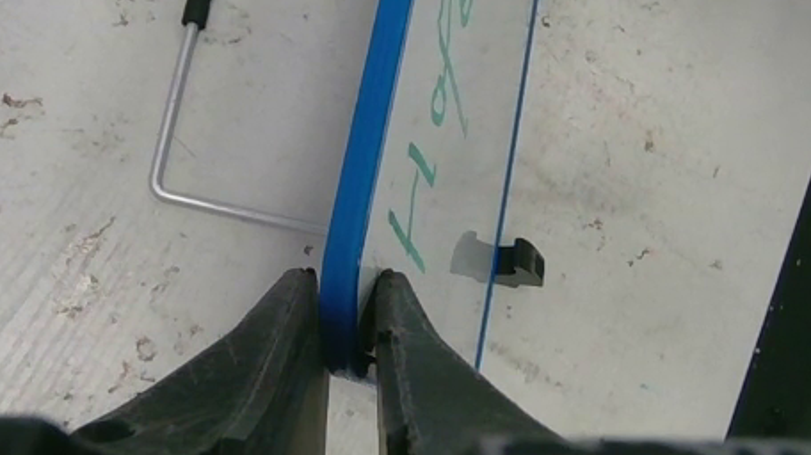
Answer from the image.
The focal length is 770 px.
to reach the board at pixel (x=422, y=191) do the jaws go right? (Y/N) Y
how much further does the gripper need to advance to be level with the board 1.0 inches
